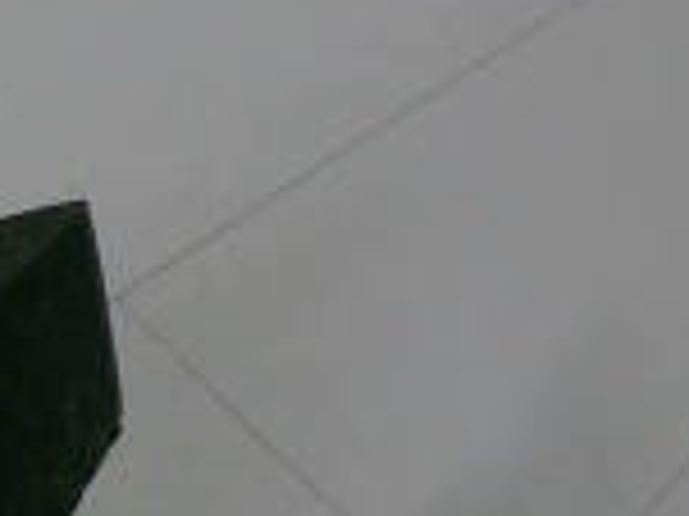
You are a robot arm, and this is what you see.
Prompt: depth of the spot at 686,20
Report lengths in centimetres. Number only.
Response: 23.1

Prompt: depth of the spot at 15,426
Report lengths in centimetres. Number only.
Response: 8.3

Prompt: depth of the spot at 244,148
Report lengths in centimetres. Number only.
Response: 20.3

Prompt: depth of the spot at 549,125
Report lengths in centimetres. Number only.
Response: 20.8

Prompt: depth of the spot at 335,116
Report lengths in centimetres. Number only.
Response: 21.0

